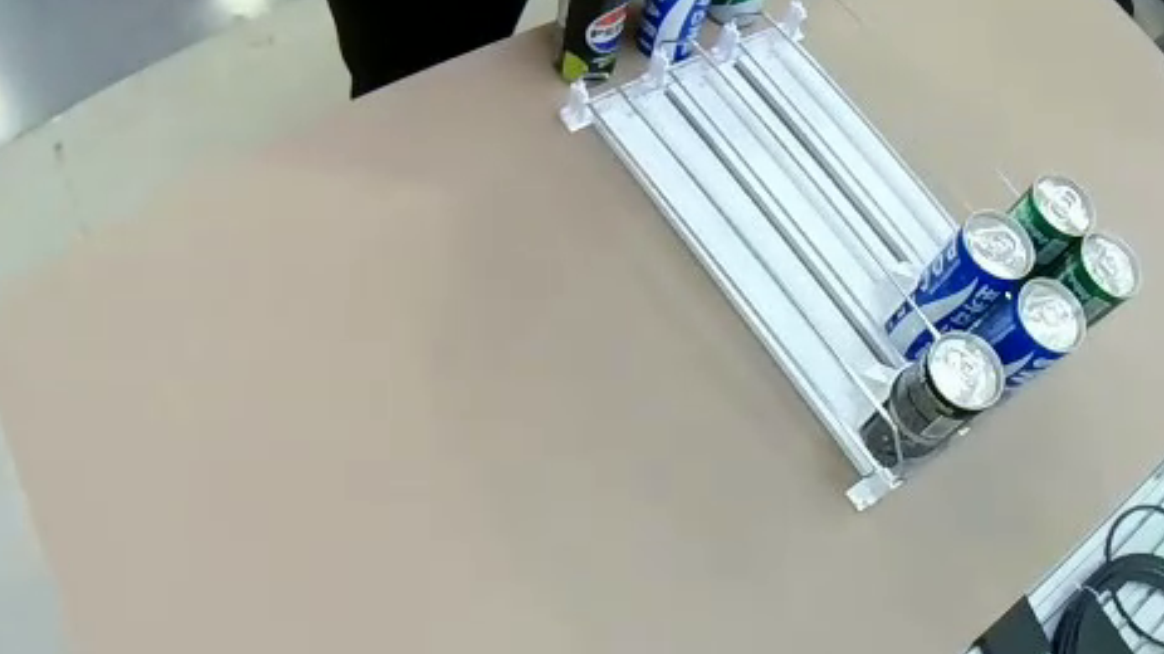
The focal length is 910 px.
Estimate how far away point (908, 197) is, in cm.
72.6
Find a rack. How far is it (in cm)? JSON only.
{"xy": [780, 187], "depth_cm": 69.6}
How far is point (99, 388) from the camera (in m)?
0.523
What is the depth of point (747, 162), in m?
0.696
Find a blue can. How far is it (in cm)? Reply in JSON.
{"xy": [1039, 325], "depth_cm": 54.0}
